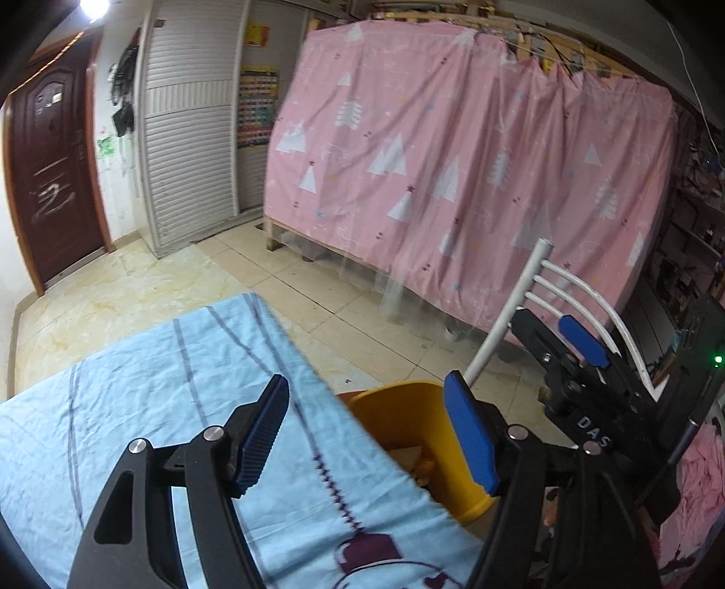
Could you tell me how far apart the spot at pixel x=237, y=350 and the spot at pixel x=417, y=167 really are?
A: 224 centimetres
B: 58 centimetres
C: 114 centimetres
C
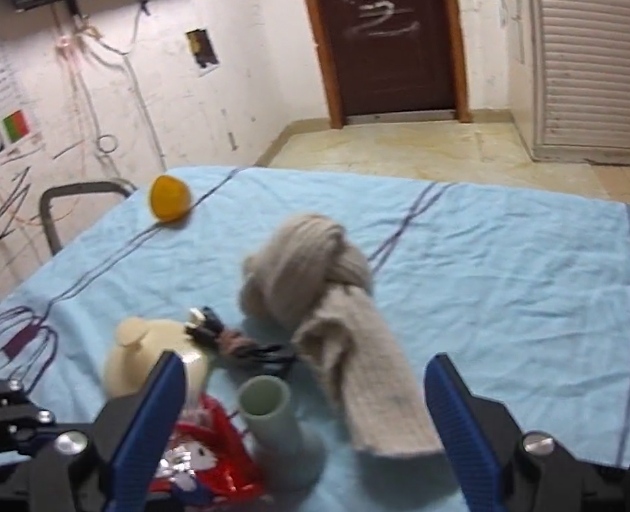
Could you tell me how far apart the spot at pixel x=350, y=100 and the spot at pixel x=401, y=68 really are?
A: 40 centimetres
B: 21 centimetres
A
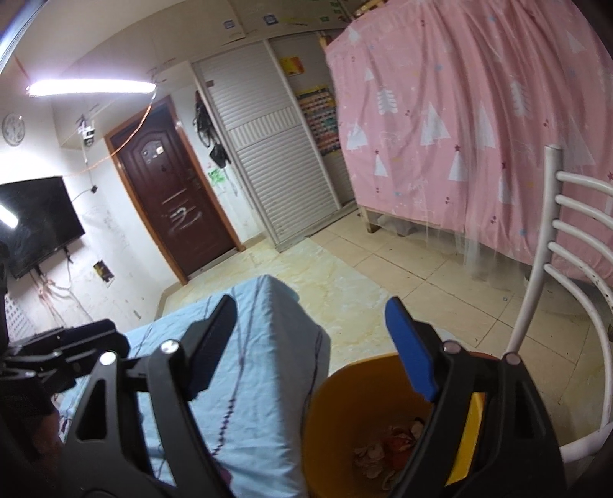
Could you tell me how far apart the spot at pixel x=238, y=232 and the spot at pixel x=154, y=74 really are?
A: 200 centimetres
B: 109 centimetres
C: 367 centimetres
A
